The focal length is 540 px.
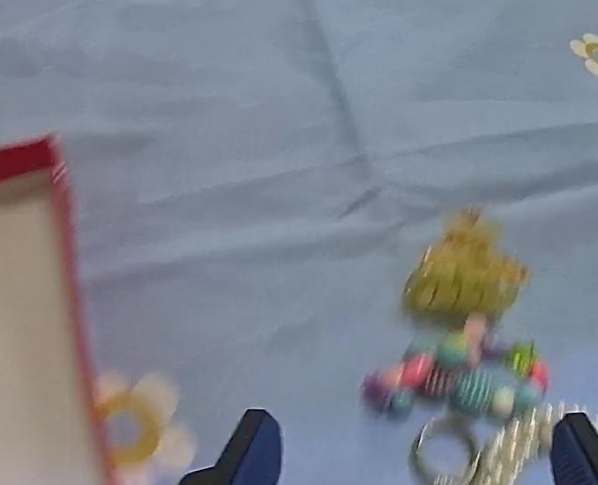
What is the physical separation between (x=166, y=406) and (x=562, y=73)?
0.905 feet

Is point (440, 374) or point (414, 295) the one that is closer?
point (440, 374)

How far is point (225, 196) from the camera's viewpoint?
0.734 ft

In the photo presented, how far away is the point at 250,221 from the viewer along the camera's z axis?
0.218 m

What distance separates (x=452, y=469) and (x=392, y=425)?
1.04 inches

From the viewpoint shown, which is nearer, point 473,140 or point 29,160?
point 29,160

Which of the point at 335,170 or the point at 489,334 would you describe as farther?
the point at 335,170

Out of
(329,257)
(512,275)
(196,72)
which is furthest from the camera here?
(196,72)

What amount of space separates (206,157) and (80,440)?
0.126m

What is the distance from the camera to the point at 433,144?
24.6cm

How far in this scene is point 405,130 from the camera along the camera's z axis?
249 millimetres

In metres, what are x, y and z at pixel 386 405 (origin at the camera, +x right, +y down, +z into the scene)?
(0.029, 0.056, 0.182)

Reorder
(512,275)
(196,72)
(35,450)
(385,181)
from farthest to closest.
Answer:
1. (196,72)
2. (385,181)
3. (512,275)
4. (35,450)

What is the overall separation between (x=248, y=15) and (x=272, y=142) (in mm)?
93

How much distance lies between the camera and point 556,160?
0.250 meters

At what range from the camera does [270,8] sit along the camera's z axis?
28.7cm

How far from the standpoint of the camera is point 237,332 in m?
0.195

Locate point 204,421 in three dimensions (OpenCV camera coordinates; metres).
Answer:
(-0.034, 0.059, 0.177)

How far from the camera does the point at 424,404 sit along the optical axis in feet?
0.604

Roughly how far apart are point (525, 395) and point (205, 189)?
15.0 centimetres

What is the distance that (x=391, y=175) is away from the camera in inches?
9.25

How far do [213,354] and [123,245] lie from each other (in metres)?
0.058

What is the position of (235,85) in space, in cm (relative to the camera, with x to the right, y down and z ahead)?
(-3.2, -7.5, 25.6)
